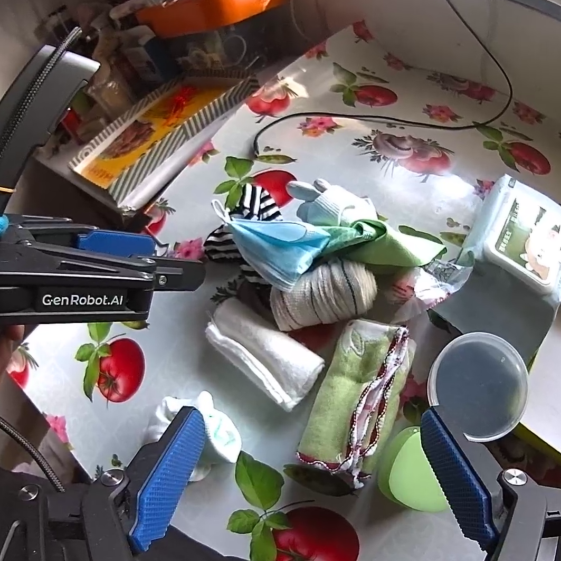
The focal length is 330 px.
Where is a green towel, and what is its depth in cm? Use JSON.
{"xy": [353, 402], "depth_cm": 21.4}
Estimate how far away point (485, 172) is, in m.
0.320
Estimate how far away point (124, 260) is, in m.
0.131
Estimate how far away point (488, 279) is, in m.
0.212
